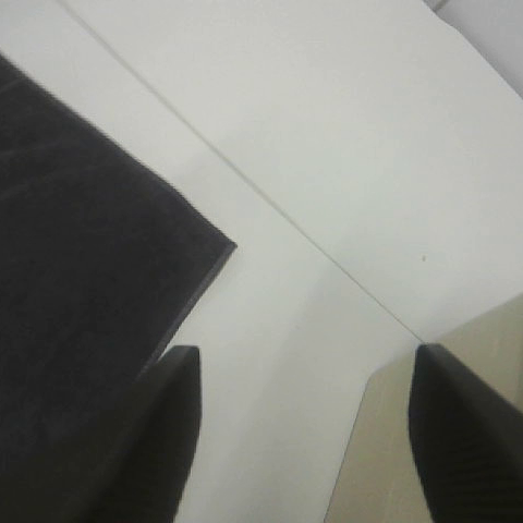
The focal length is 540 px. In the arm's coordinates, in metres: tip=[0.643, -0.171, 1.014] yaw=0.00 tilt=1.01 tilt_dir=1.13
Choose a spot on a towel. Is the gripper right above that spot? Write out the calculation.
Towel: pixel (67, 272)
Where the gripper would land: (32, 488)
Gap right in the picture: about -0.008 m (measured parallel to the ground, though from here the point appears right of the landing spot)
Gap up in the picture: about 0.131 m
Picture right, in the arm's axes = (cos(yaw), sin(yaw)) = (cos(0.00), sin(0.00)) = (1.000, 0.000)
Picture up, in the arm's axes = (-sin(yaw), cos(yaw)) = (0.000, 1.000)
Move = gap right * picture right + gap up * picture up = -0.008 * (1.000, 0.000) + 0.131 * (0.000, 1.000) = (-0.008, 0.131) m
New position = tip + move = (0.643, -0.171) + (-0.008, 0.131) = (0.635, -0.040) m
Distance to move = sqrt((-0.008)^2 + 0.131^2) = 0.131 m
Lined up (within 0.02 m)? 0.131 >= 0.02, so no
